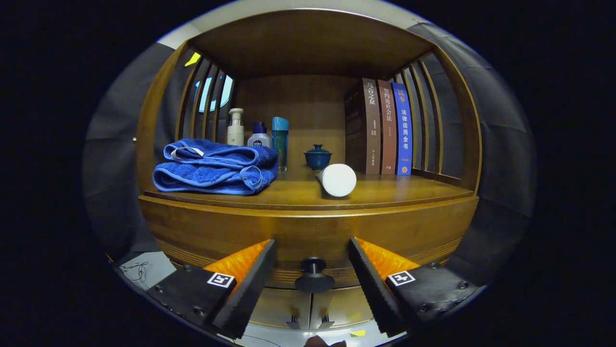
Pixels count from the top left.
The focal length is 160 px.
Operator: Could a parallel gripper set to 2 cm close around the white cylinder?
A. No
B. Yes
Robot: A
Operator: Does the countertop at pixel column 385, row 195 or the small blue lidded cup sit farther from the camera?
A. the countertop
B. the small blue lidded cup
Robot: B
